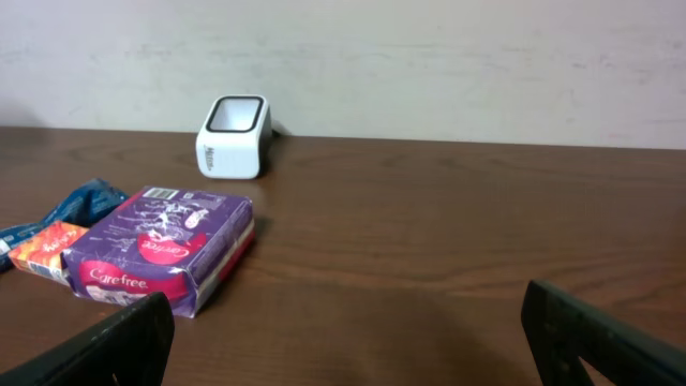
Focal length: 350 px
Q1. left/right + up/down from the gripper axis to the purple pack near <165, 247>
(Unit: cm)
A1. Left by 14.2 cm, down by 8.6 cm.

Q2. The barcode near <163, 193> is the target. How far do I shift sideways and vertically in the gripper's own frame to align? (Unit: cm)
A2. Left by 18.0 cm, down by 7.6 cm.

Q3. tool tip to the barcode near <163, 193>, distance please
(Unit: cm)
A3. 31.2 cm.

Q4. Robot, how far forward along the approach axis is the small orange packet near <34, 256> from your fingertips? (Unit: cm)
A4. 18.5 cm.

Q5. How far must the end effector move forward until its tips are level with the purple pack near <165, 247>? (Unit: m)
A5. 0.164 m.

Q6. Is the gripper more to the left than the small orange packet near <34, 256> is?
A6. No.

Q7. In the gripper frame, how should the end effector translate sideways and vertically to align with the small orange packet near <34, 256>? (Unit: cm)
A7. Left by 27.7 cm, down by 11.2 cm.

